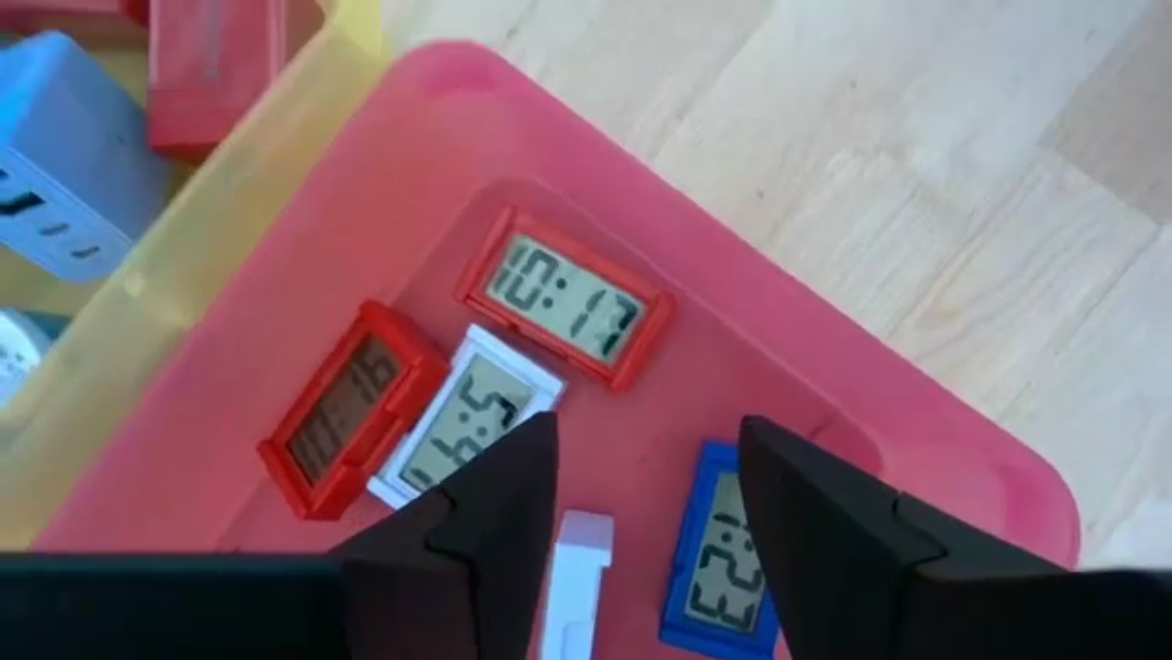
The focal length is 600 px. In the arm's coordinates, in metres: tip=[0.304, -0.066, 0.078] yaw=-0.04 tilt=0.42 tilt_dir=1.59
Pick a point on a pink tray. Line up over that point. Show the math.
Pink tray: at (458, 129)
Where the gripper would land: (630, 413)
Gap right in the picture ~ -0.048 m
Gap up in the picture ~ 0.083 m
Picture right, in the arm's axes = (cos(yaw), sin(yaw)) = (cos(-0.04), sin(-0.04)) = (0.999, -0.040)
Picture up, in the arm's axes = (-sin(yaw), cos(yaw)) = (0.040, 0.999)
Move = gap right * picture right + gap up * picture up = -0.048 * (0.999, -0.040) + 0.083 * (0.040, 0.999) = (-0.045, 0.085) m
New position = tip + move = (0.304, -0.066) + (-0.045, 0.085) = (0.259, 0.019) m
Distance to move = sqrt((-0.045)**2 + 0.085**2) = 0.096 m
Lined up before moving (within 0.02 m)? 0.096 >= 0.02, so no
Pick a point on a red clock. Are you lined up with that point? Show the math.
Red clock: at (359, 404)
Where the gripper would land: (630, 413)
Gap right in the picture ~ -0.084 m
Gap up in the picture ~ 0.004 m
Picture right, in the arm's axes = (cos(yaw), sin(yaw)) = (cos(-0.04), sin(-0.04)) = (0.999, -0.040)
Picture up, in the arm's axes = (-sin(yaw), cos(yaw)) = (0.040, 0.999)
Move = gap right * picture right + gap up * picture up = -0.084 * (0.999, -0.040) + 0.004 * (0.040, 0.999) = (-0.084, 0.007) m
New position = tip + move = (0.304, -0.066) + (-0.084, 0.007) = (0.220, -0.059) m
Distance to move = sqrt((-0.084)**2 + 0.007**2) = 0.084 m
Lined up (within 0.02 m)? 0.084 >= 0.02, so no
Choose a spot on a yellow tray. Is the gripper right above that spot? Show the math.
Yellow tray: at (70, 406)
Where the gripper would land: (630, 413)
Gap right in the picture ~ -0.149 m
Gap up in the picture ~ 0.005 m
Picture right, in the arm's axes = (cos(yaw), sin(yaw)) = (cos(-0.04), sin(-0.04)) = (0.999, -0.040)
Picture up, in the arm's axes = (-sin(yaw), cos(yaw)) = (0.040, 0.999)
Move = gap right * picture right + gap up * picture up = -0.149 * (0.999, -0.040) + 0.005 * (0.040, 0.999) = (-0.149, 0.011) m
New position = tip + move = (0.304, -0.066) + (-0.149, 0.011) = (0.155, -0.055) m
Distance to move = sqrt((-0.149)**2 + 0.011**2) = 0.149 m
Lined up (within 0.02 m)? 0.149 >= 0.02, so no
